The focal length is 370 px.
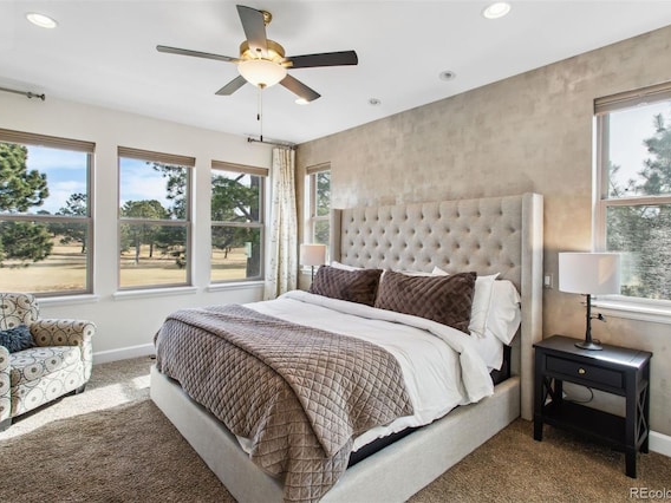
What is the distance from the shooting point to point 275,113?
4.12 meters

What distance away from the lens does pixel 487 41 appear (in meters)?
2.62

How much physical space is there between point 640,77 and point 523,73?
2.61ft

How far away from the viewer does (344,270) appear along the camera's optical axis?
375 cm

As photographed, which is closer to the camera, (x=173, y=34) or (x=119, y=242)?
(x=173, y=34)

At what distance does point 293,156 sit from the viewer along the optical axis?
212 inches

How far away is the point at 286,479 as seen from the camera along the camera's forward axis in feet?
4.99

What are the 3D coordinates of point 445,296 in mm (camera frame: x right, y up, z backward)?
(807, -334, -2737)

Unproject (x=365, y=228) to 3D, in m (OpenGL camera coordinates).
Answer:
(0.34, 0.26, -4.28)

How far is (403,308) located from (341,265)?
155cm

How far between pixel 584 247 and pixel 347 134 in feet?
9.66

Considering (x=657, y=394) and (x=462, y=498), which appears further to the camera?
(x=657, y=394)

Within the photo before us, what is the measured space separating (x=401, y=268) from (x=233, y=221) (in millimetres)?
2495

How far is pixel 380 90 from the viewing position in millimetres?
3474

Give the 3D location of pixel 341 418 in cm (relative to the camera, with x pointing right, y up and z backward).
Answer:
(3, -74, -165)

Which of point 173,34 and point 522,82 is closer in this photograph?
point 173,34

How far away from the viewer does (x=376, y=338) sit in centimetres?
234

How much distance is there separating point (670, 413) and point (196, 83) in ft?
14.3

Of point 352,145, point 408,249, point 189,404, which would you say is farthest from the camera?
point 352,145

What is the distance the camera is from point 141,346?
4.21 meters

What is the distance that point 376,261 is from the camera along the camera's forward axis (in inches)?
163

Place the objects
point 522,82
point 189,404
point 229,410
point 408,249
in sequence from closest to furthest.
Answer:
point 229,410, point 189,404, point 522,82, point 408,249

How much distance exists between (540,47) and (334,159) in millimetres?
2646
